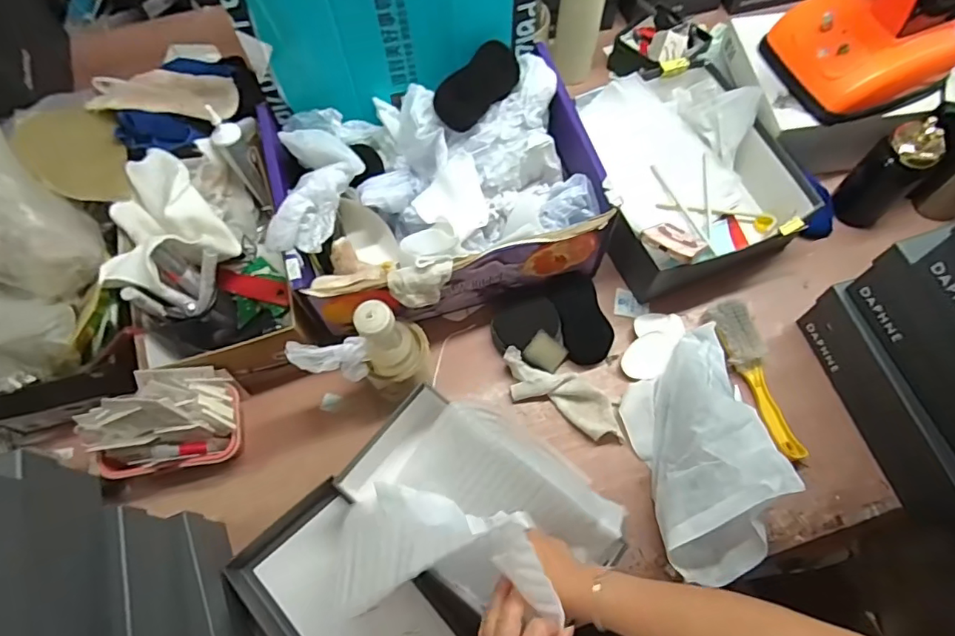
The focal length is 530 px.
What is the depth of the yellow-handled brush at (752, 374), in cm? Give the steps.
Edge pixels: (716, 302), (807, 461)
Actual span parallel to the image plane ≈ 24.6 cm
Apparent span = √((807 - 716)² + (461 - 302)²) = 183 px
Distance = focal length · actual span / apparent span = 530 · 24.6 / 183 = 71.2 cm
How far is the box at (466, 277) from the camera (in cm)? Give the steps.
Edge pixels: (282, 255), (604, 170)
Actual span parallel to the image plane ≈ 44.5 cm
Apparent span = √((604 - 282)² + (255 - 170)²) = 333 px
Distance = focal length · actual span / apparent span = 530 · 44.5 / 333 = 70.8 cm
